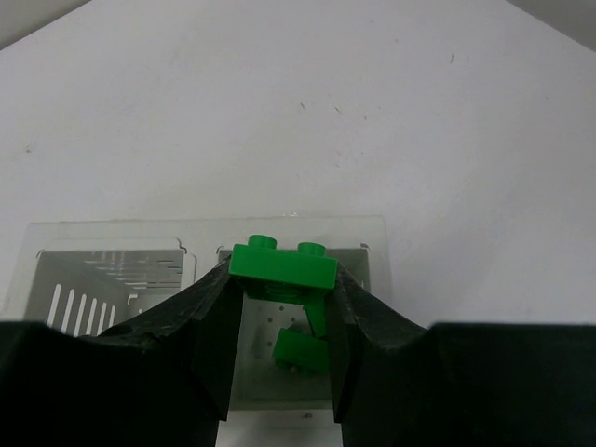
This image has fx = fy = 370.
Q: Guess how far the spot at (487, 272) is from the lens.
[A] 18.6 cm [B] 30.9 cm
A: B
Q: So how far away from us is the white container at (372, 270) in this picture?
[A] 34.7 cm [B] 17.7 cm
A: B
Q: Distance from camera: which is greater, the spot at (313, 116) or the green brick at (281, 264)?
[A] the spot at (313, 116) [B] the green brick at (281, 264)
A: A
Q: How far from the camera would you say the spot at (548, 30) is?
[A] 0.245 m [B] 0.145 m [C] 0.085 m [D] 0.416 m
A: D
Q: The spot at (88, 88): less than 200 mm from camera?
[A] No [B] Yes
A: A
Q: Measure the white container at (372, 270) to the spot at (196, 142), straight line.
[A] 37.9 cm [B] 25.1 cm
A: B
